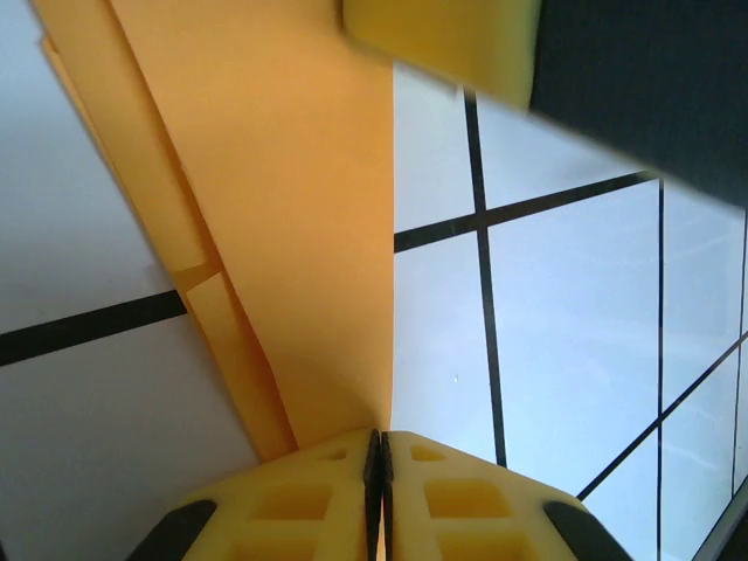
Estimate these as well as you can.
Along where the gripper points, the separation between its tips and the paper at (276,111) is 10 mm.
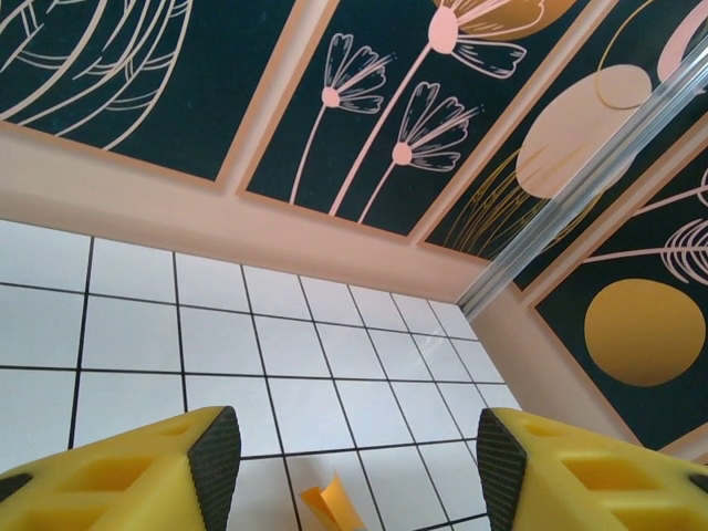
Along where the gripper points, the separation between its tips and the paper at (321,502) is 212 mm.
